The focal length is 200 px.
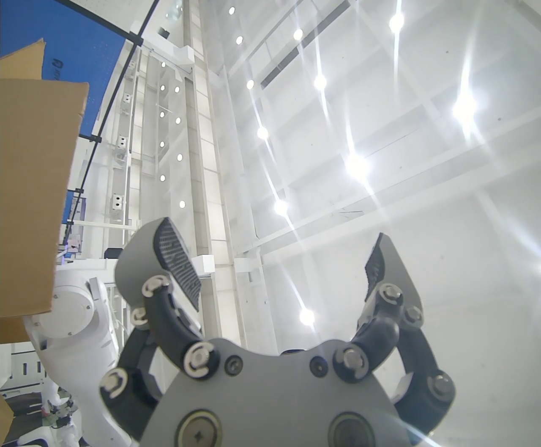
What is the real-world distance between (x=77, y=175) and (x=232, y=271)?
3879mm

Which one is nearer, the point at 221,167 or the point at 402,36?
the point at 402,36

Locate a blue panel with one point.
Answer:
(55, 64)

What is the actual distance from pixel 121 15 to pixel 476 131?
4.71 m

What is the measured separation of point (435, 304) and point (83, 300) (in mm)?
4417

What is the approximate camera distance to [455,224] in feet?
10.40

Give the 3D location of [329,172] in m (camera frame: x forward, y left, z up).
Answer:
(4.262, -1.122, 1.082)

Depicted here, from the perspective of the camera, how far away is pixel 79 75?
5.666 feet

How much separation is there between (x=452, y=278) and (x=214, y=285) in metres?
4.93

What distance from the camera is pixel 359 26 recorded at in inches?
153.38

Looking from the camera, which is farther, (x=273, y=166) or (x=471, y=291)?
(x=273, y=166)

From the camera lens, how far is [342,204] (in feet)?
13.35

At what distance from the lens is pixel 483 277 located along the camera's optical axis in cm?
294.4

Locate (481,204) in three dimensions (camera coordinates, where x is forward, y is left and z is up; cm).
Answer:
(298.3, -323.0, 29.9)

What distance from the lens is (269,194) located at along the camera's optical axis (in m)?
5.09

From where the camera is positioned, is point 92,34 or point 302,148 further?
point 302,148

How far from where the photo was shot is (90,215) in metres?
5.32

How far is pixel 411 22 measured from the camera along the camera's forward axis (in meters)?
3.34
